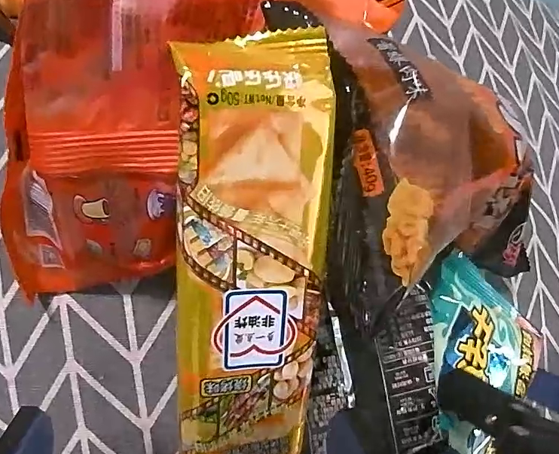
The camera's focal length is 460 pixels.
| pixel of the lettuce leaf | Not in frame. |
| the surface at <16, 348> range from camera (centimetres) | 16.4 |
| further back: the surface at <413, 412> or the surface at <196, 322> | surface at <413, 412> |
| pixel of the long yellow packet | <250, 312> |
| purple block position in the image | Not in the image. |
